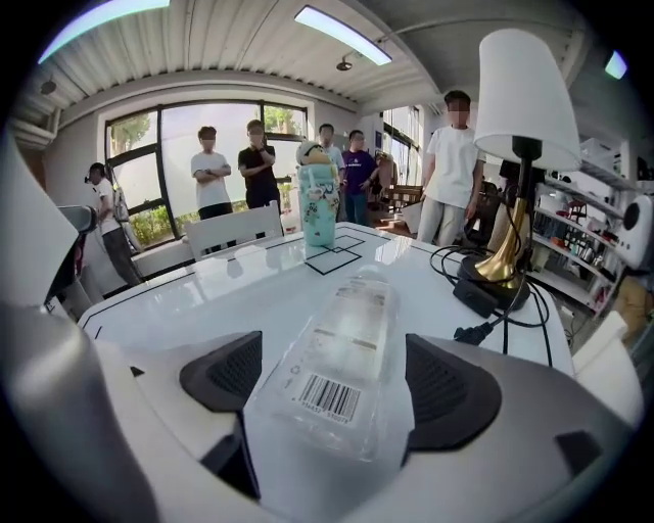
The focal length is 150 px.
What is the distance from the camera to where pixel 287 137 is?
8.230ft

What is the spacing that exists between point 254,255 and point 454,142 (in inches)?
58.80

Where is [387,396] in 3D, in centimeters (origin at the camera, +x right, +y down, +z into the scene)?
(5.1, 11.8, 10.4)

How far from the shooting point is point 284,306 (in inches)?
8.21

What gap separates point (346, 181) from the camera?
2087 mm

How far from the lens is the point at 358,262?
1.022 feet

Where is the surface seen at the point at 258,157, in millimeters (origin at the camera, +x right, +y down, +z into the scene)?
(-794, -1155, 1446)

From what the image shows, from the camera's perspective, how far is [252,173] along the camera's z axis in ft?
4.83

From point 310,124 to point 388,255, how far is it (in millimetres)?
3581

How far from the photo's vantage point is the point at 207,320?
178mm

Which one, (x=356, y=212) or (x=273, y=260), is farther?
(x=356, y=212)

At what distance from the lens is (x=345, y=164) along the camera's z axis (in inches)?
78.71

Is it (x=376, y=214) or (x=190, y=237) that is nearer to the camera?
(x=190, y=237)

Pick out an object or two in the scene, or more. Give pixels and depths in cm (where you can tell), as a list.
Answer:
- flask [319, 203]: 29.4 cm
- bottle [348, 328]
- lamp [521, 93]

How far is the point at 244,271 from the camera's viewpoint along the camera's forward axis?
0.942 feet

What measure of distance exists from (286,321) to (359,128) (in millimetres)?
4557

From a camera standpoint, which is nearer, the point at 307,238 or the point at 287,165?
the point at 307,238

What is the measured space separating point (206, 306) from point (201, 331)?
1.96 inches
